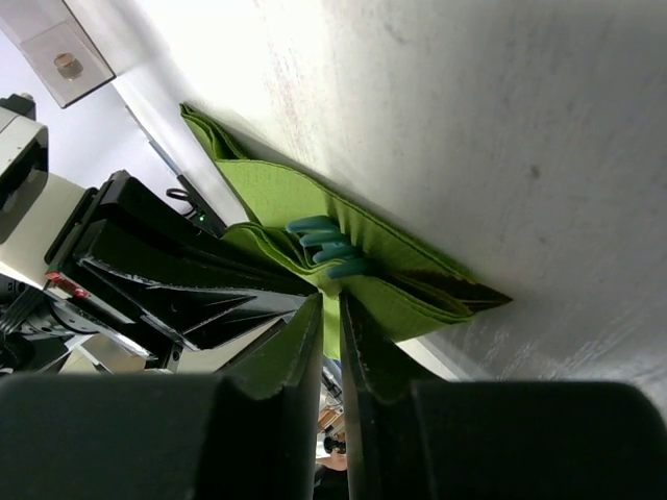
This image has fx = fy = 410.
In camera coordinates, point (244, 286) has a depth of 219 mm.
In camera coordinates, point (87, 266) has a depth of 183 mm.
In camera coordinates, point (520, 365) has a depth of 84 mm.
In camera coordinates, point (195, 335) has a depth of 239 mm.
